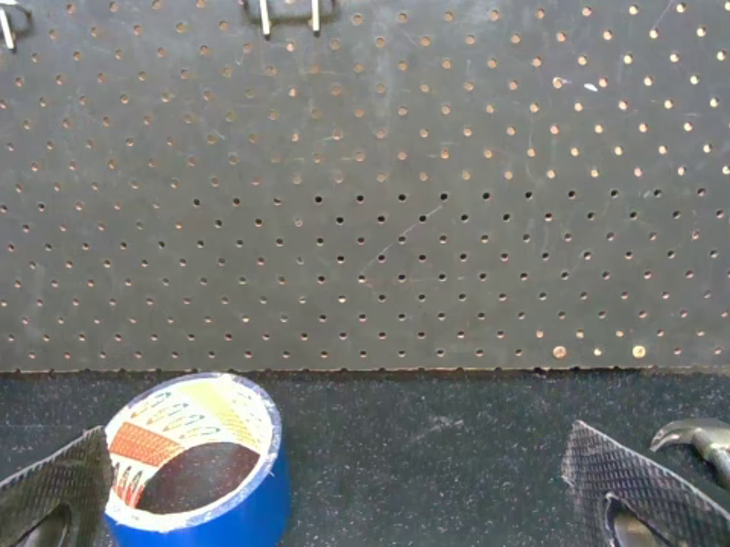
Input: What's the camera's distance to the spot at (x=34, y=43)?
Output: Roughly 28.1 cm.
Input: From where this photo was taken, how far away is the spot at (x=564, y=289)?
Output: Maybe 31.6 cm.
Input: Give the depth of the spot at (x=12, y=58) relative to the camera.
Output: Estimated at 28.4 cm.
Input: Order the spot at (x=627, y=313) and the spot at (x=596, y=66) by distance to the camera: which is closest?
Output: The nearer one is the spot at (x=596, y=66).
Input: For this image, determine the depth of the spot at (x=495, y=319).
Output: About 32.3 cm.
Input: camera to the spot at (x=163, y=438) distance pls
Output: 25.9 cm.
